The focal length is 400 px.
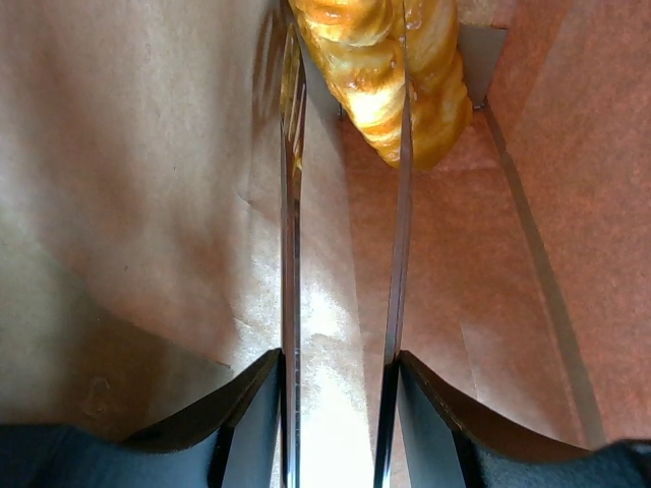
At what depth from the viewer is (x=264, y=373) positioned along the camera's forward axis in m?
0.115

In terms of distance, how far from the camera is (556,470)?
43 millimetres

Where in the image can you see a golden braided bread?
(427, 112)

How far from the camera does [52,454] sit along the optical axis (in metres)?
0.037

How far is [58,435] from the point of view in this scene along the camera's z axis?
0.038m

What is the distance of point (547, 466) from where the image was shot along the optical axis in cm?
4.5

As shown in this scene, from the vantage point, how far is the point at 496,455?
0.166 ft

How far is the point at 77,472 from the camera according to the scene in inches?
1.61
